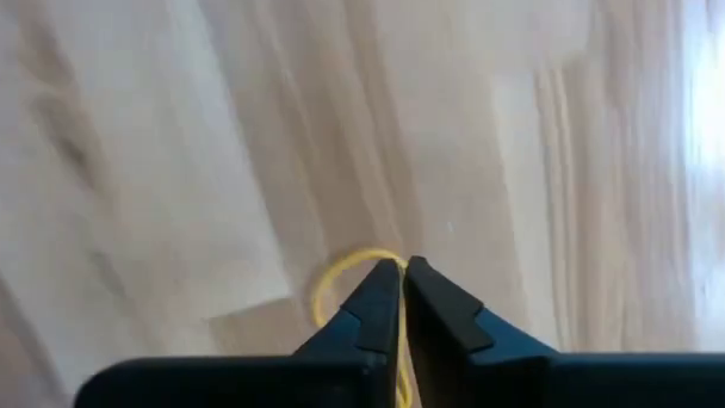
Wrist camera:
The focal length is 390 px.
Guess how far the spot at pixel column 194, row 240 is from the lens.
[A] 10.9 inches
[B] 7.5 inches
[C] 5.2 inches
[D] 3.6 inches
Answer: [C]
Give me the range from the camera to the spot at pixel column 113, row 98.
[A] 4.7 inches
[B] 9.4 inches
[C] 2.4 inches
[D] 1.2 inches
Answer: [A]
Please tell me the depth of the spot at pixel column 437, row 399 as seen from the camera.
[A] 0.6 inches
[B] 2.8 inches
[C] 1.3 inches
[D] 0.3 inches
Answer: [B]
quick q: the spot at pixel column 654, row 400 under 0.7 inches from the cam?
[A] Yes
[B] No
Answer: [B]
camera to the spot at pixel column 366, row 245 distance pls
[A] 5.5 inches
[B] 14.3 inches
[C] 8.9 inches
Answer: [A]
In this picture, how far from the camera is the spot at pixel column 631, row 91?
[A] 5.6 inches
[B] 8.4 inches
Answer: [A]
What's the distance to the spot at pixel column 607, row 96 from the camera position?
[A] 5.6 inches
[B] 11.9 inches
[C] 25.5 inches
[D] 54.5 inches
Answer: [A]
